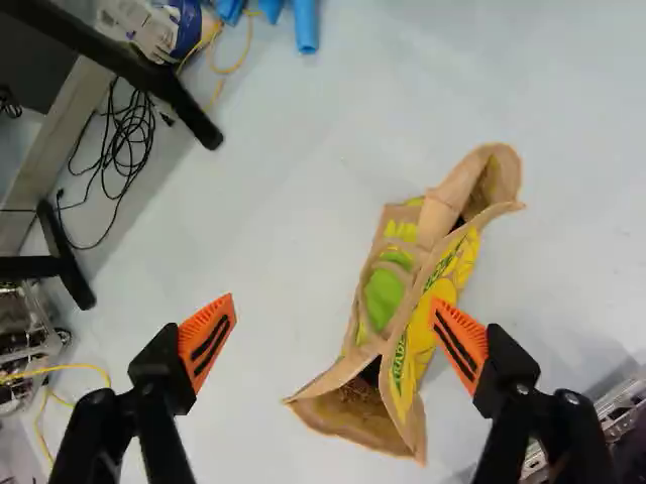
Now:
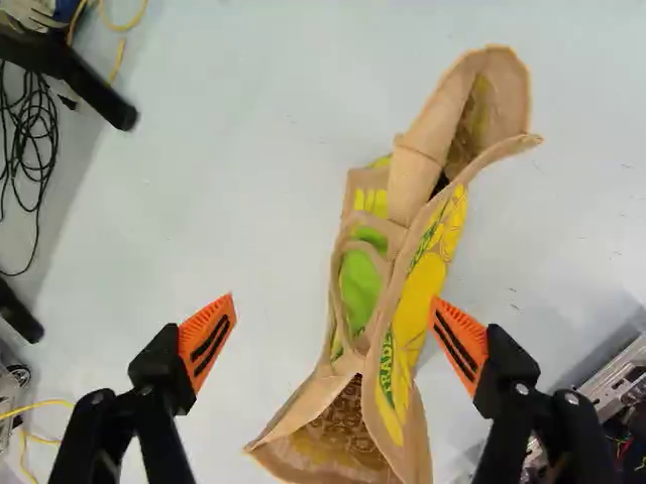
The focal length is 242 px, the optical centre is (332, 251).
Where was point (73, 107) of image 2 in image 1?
[170, 124]
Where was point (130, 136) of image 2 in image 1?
[213, 154]
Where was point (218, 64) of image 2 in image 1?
[294, 110]
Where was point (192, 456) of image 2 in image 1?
[201, 437]
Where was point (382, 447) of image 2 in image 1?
[391, 413]
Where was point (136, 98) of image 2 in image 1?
[224, 126]
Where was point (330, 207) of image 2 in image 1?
[365, 232]
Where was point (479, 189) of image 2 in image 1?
[493, 234]
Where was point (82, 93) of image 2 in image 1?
[181, 114]
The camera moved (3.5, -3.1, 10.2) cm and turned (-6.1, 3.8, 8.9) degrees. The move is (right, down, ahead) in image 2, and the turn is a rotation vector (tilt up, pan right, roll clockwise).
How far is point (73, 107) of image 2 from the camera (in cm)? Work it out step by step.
Same point in image 1: (170, 124)
Lens distortion: too large to triangulate
Depth by eye ≈ 63.7 cm
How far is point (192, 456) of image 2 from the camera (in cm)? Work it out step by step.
Same point in image 1: (201, 437)
Lens distortion: small
With the camera's turn undone = (201, 437) rotated by (6.1, -3.8, -8.9) degrees = (218, 422)
Shift in y = 422 - 456 = -34 px
Pixels from centre = 422 - 251 = 171 px
Depth = (focal length * move down - pixels from centre * move ahead) / shift = (242 * (-3.1) - 171 * 10.2) / (-34) = (-750.2 - 1744.2) / (-34) = -2494.4 / (-34) = 73.4 cm
